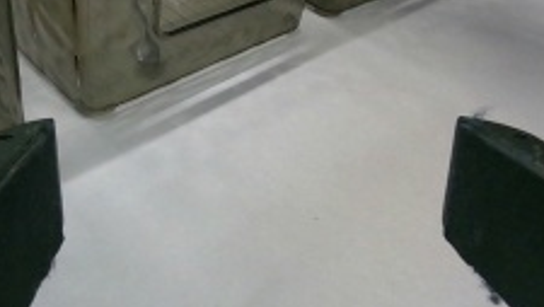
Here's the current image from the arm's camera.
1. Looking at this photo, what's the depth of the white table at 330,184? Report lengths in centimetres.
22.8 centimetres
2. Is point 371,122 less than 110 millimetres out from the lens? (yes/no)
No
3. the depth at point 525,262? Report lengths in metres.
0.085 metres
